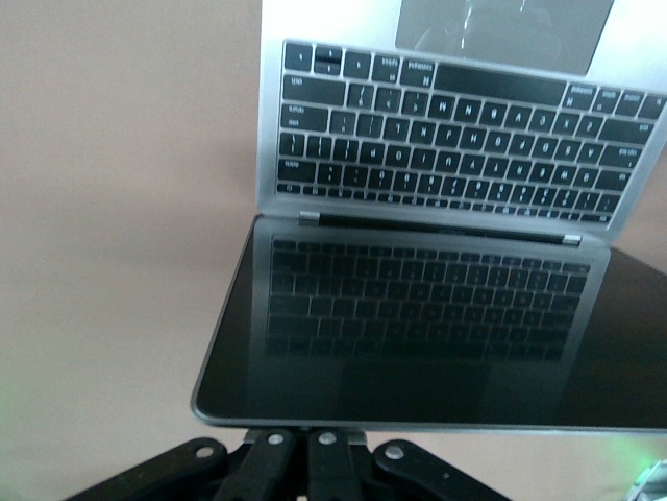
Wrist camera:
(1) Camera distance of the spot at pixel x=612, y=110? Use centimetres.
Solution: I'd say 28.6 centimetres.
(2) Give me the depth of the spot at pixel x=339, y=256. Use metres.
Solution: Approximately 0.255 metres.
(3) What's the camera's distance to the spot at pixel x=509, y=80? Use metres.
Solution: It's 0.271 metres away.
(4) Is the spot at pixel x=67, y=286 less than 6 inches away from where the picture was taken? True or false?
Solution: false
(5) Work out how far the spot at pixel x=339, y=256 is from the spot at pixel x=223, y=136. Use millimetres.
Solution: Around 117 millimetres.
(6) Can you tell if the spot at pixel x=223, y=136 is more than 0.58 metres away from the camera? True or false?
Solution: false
